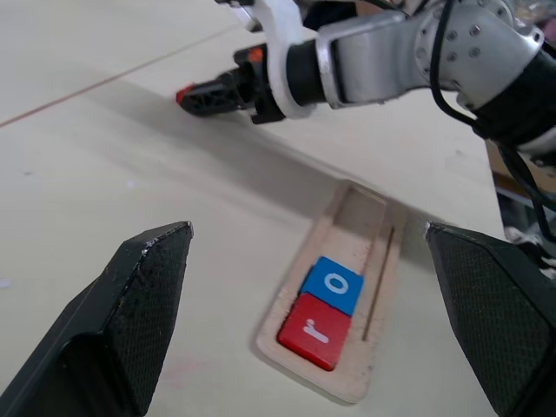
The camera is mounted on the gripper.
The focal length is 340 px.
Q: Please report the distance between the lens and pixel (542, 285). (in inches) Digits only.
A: 2.5
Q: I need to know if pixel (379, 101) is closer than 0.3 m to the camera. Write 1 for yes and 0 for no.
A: 1
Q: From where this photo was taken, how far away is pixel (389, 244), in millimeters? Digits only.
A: 248
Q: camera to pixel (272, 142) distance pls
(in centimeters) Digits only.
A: 30.8
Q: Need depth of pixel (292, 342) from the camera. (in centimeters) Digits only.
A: 16.9
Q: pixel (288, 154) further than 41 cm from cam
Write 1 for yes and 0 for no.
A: 0
